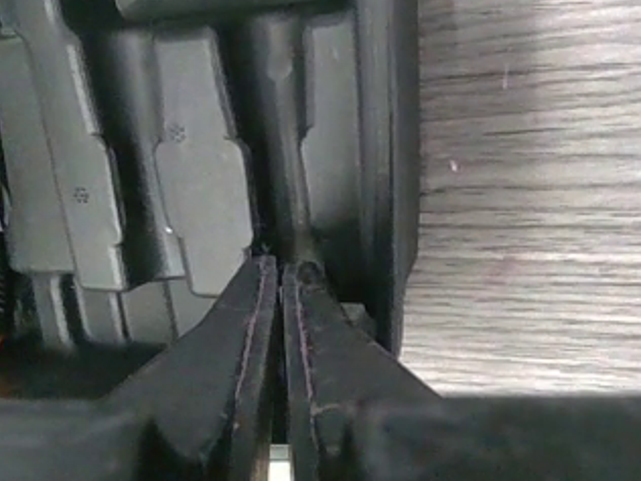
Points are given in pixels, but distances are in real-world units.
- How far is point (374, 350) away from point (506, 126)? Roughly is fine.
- 7 cm.
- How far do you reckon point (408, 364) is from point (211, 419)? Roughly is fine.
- 11 cm.
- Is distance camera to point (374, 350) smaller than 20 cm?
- Yes.
